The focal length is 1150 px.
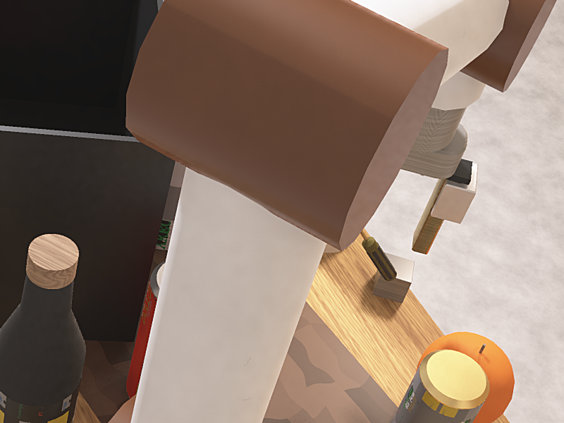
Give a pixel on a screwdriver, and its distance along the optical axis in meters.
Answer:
[378,258], 0.933 meters

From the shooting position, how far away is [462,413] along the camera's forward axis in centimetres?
82.1

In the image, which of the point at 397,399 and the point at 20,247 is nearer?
the point at 20,247

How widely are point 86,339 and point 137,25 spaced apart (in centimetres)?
29.0

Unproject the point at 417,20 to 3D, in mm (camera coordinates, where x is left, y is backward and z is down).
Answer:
(-62, -527, -87)

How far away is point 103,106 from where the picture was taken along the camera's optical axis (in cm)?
115.3

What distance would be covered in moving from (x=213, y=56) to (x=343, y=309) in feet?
2.07

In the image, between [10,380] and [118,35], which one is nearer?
[10,380]

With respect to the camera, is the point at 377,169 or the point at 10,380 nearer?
the point at 377,169

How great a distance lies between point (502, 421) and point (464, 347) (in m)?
0.10

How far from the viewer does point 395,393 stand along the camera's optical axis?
98.4 cm

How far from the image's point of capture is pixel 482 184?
229.1 cm

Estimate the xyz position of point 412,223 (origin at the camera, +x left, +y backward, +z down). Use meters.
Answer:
(-0.245, -2.159, 0.022)

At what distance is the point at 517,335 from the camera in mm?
2014

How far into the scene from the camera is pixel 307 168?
16.79 inches

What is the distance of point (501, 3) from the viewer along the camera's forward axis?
0.67 m

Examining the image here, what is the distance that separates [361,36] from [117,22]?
688 mm

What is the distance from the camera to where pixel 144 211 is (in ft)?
2.79
